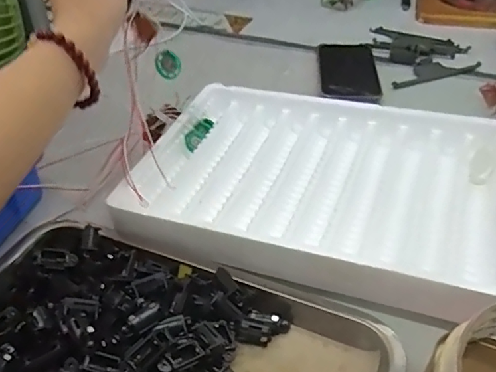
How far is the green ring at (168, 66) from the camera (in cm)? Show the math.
Edges: (168, 50), (168, 80)
Physical size ≈ 3.1 cm
Size in pixels = 80 - 50 = 30 px
Focal length ≈ 490 px
Distance from the camera = focal length · physical size / size in pixels = 490 · 3.1 / 30 = 50.6 cm
